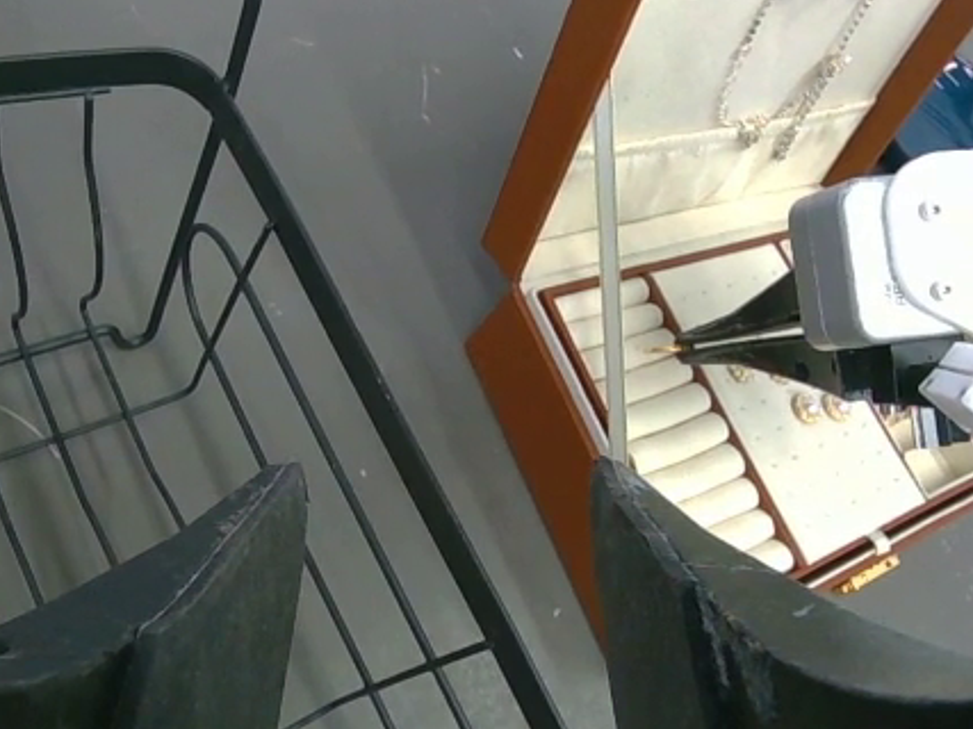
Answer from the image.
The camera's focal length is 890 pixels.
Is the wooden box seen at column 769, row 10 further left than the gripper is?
no
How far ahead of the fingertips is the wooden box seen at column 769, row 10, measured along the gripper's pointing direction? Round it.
26 cm
